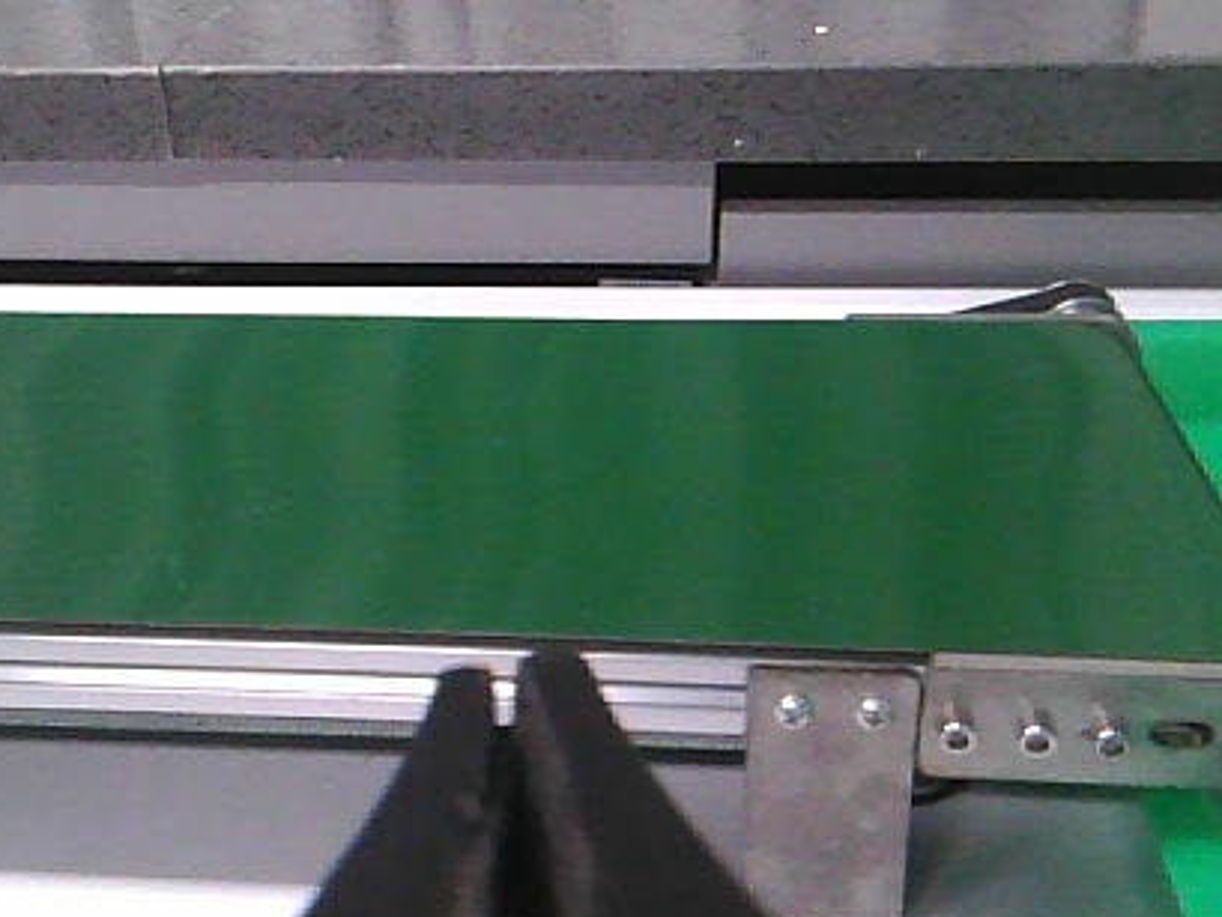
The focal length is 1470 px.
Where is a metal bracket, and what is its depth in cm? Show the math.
Location: (829, 727)
Edges: (747, 788), (908, 798)
Span in the image = sqrt((908 - 747)^2 + (798 - 788)^2) = 161 px
Physical span ≈ 3.2 cm
Distance = focal length * physical span / span in the image = 1470 * 3.2 / 161 = 29.2 cm
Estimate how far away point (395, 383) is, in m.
0.396
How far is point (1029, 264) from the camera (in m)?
0.600
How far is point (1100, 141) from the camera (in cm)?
55.5
